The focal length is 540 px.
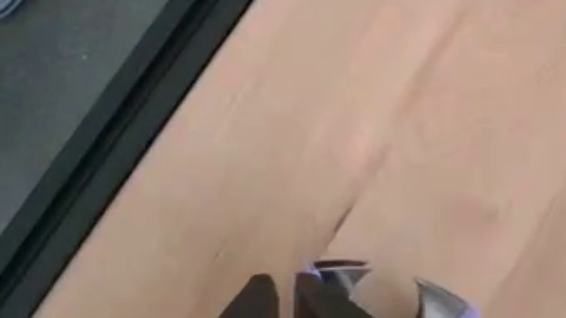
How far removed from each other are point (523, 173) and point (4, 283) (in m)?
0.149

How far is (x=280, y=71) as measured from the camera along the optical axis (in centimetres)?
16.0

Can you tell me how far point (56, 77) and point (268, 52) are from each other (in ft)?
3.138

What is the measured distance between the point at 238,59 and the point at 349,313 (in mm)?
94

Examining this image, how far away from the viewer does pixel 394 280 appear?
5.97 inches

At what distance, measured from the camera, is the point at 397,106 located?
16.1 cm

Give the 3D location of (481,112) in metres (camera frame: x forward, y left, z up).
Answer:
(0.163, -0.057, 0.013)

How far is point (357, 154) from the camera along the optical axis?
0.157 m

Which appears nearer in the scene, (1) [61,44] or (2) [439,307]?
(2) [439,307]

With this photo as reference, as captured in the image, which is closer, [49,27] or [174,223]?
[174,223]

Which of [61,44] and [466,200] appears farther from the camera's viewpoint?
[61,44]

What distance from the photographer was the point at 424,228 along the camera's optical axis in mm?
155

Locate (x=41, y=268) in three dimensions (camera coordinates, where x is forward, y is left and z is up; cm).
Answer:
(14.2, 6.7, -3.0)

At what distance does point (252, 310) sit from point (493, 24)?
125mm

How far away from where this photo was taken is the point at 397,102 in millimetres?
161

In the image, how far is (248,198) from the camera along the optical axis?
0.497 ft

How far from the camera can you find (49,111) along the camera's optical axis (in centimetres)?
99.5

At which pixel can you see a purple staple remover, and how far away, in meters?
[426, 317], 0.144 meters
